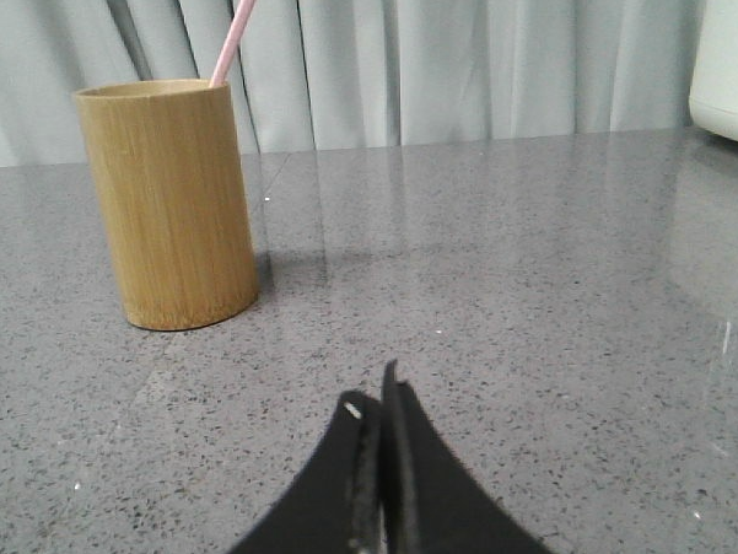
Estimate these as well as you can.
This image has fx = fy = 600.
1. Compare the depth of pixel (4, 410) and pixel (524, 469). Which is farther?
Pixel (4, 410).
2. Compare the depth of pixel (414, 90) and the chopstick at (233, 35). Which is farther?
Pixel (414, 90).
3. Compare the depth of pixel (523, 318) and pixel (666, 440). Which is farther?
Pixel (523, 318).
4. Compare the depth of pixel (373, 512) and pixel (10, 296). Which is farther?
Pixel (10, 296).
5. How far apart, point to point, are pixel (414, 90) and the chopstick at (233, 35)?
0.424 metres.
